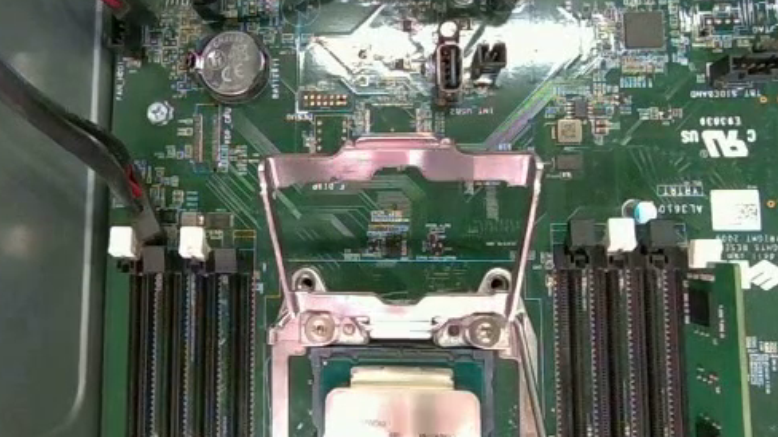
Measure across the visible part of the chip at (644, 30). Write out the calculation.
Physical size ≈ 1.1 cm
Edge pixels: (624, 30), (664, 30)
Size in the image = 664 − 624 = 40 px
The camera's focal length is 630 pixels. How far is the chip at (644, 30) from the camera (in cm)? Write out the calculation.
Distance = focal length × physical size / size in the image = 630 × 1.1 / 40 = 17.3 cm
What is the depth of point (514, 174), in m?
0.14
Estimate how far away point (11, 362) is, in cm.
15.3
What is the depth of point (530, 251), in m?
0.18
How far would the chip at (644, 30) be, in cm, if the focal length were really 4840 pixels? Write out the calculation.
Distance = focal length × physical size / size in the image = 4840 × 1.1 / 40 = 133.1 cm
